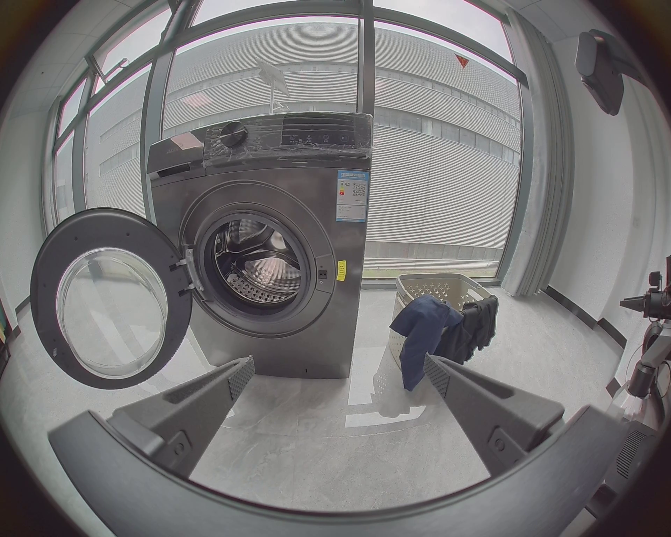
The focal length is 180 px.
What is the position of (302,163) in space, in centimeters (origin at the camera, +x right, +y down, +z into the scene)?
(-6.8, -21.7, 34.0)

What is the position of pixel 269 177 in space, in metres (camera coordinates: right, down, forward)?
(-0.140, -0.195, 0.352)

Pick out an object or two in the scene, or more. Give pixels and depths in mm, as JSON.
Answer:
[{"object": "drum", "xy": [258, 263], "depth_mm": 759}]

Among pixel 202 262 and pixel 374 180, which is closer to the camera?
pixel 202 262

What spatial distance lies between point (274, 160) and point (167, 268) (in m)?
0.38

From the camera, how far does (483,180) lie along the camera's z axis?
1074mm

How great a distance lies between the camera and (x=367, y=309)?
1091 mm

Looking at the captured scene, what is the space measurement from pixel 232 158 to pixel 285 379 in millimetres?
747

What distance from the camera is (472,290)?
0.69m

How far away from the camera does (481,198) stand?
1.14 m

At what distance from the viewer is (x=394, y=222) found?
1.20 meters

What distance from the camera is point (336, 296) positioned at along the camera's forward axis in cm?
47.7

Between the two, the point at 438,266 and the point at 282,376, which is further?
the point at 438,266

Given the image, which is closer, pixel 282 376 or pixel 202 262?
pixel 202 262

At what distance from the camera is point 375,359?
29.26 inches

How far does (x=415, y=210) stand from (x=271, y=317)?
113.8 cm

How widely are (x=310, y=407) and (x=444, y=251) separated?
4.526 ft

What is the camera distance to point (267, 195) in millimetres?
372
